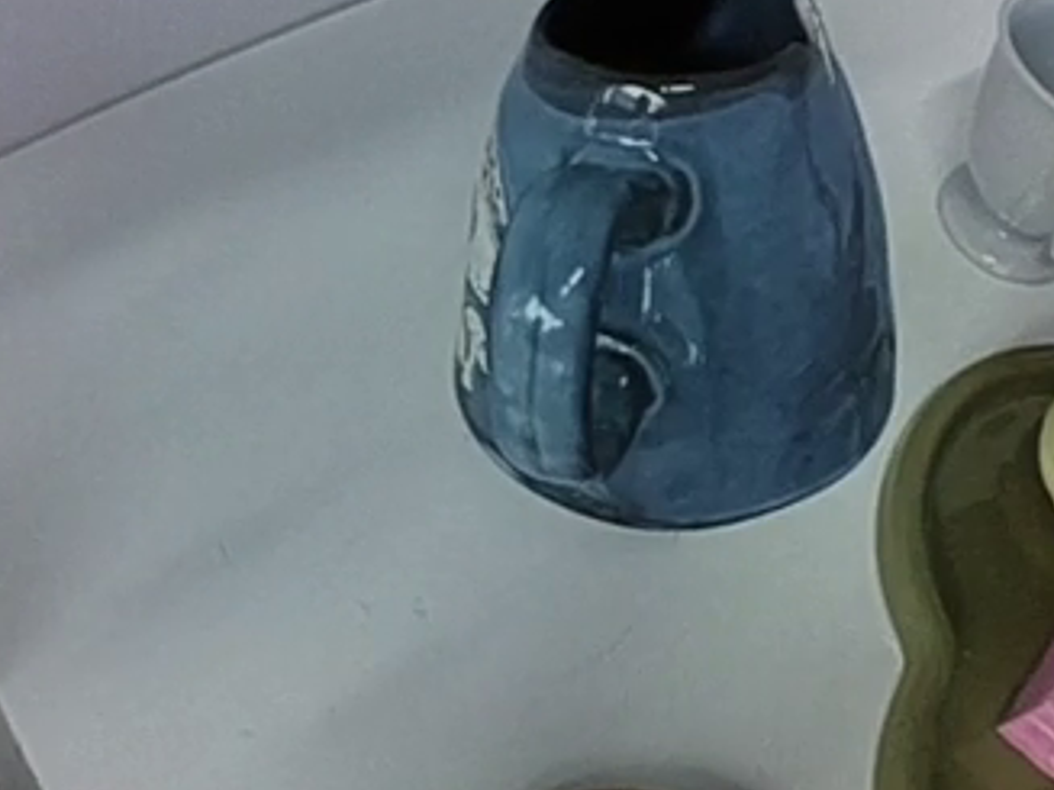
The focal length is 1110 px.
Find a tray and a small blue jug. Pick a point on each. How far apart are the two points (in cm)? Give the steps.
Tray: pixel (978, 556), depth ≈ 34.9 cm
Small blue jug: pixel (678, 336), depth ≈ 18.0 cm
Gap across the image ≈ 13.5 cm
Depth gap = 34.9 - 18.0 = 16.9 cm
Distance = sqrt(gap across the image^2 + depth gap^2) = sqrt(13.5^2 + 16.9^2) = 21.6 cm
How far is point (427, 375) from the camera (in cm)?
36.7
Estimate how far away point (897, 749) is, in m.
0.303
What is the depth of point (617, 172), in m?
0.170
